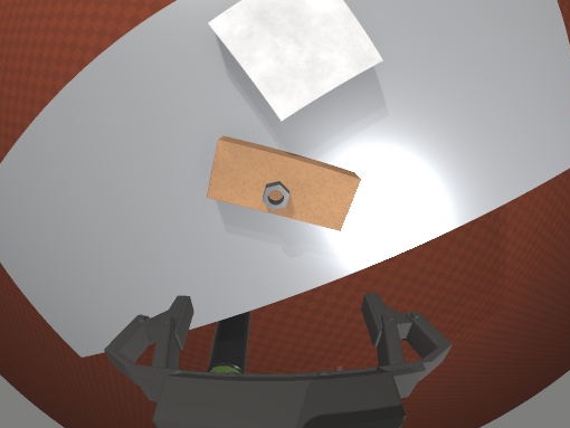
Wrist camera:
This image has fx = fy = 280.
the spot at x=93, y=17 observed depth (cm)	76.4
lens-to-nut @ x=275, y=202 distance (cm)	38.0
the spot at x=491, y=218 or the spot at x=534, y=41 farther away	spot at x=491, y=218
